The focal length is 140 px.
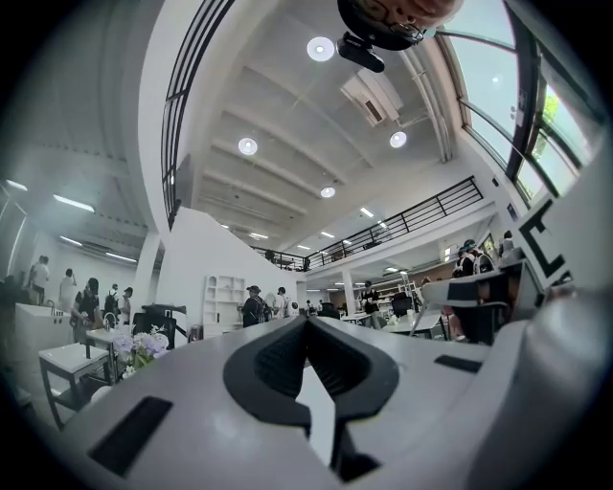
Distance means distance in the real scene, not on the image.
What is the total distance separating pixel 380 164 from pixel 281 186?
16.333 feet

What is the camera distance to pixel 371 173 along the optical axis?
604.2 cm

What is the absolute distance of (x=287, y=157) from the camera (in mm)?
5658

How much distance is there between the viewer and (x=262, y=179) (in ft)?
21.66

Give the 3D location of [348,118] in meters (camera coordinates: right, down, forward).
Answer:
(1.487, -4.421, 3.964)

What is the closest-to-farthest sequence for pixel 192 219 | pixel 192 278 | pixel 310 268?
1. pixel 192 278
2. pixel 192 219
3. pixel 310 268

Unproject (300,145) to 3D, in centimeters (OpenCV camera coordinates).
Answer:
(-19.7, -387.4, 499.5)

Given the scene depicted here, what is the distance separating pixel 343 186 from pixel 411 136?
3938 mm

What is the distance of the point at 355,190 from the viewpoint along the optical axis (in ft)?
21.94

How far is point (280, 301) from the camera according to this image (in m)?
4.63

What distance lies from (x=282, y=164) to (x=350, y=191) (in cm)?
357.8

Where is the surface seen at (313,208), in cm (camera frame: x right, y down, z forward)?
(51.6, -229.3, 877.7)

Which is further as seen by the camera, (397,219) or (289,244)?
(289,244)

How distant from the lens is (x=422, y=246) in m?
4.22

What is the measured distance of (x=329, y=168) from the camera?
6.02 meters

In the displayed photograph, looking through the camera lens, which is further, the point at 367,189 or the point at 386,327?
the point at 367,189

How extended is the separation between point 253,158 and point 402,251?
22.541ft

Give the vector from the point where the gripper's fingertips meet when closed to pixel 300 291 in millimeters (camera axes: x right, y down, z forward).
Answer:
(-329, 2894, 8811)

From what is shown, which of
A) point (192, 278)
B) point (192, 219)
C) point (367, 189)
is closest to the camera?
point (192, 278)

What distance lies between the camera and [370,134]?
445.0 cm

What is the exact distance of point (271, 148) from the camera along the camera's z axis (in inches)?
204.74

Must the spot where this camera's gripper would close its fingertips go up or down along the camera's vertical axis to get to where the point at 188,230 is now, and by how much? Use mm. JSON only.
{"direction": "up", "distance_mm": 492}

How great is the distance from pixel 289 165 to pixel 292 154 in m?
0.56

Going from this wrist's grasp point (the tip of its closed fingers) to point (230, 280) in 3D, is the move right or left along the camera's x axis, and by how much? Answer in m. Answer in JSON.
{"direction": "left", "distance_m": 2.138}

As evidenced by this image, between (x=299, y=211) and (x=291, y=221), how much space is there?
1.34m

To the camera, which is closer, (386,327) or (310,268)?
(386,327)

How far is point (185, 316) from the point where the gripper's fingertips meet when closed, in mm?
3083
